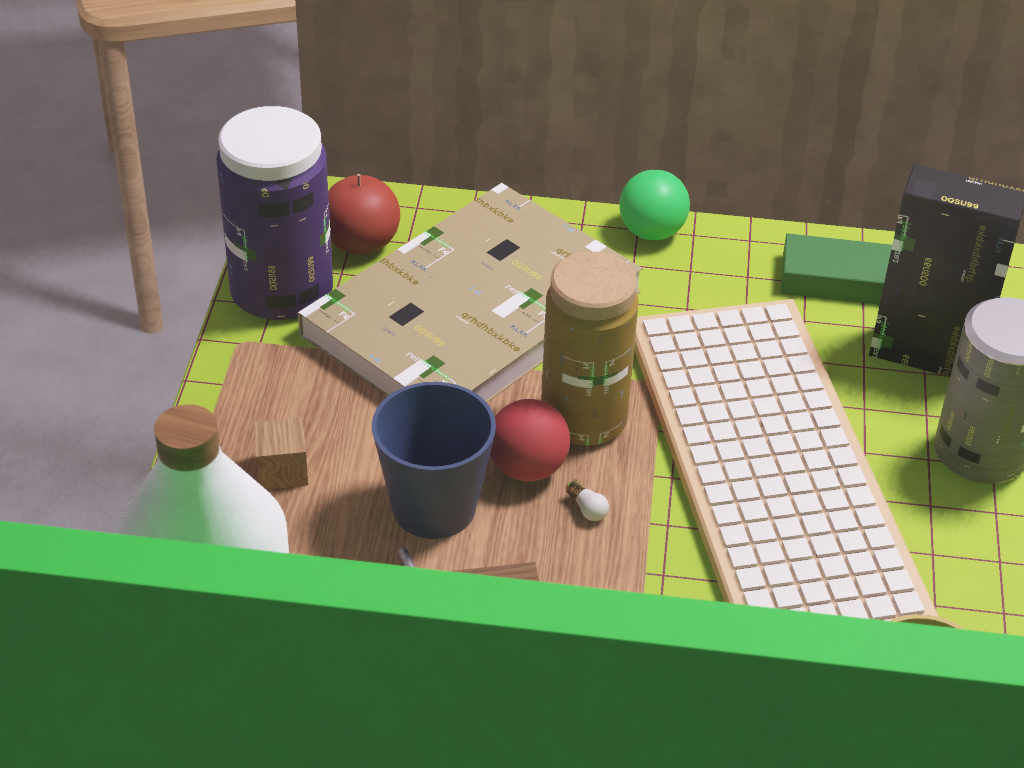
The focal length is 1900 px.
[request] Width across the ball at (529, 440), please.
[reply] Approx. 0.05 metres.
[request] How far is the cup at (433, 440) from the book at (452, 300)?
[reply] Approx. 0.16 metres.
